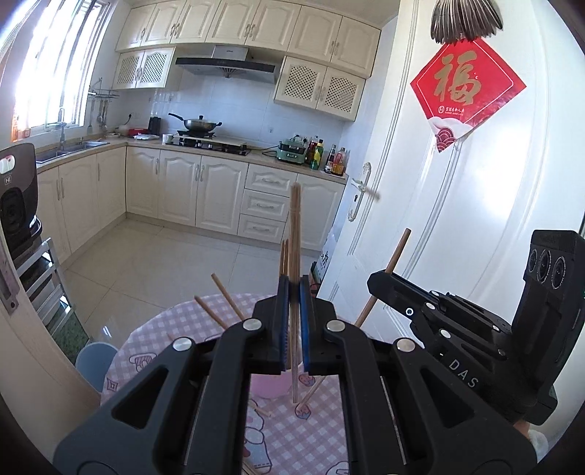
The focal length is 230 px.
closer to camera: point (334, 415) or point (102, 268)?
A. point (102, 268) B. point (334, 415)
B. point (334, 415)
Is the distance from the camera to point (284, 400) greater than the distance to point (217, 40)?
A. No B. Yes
A. No
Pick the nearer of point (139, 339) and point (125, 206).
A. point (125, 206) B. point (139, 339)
B. point (139, 339)
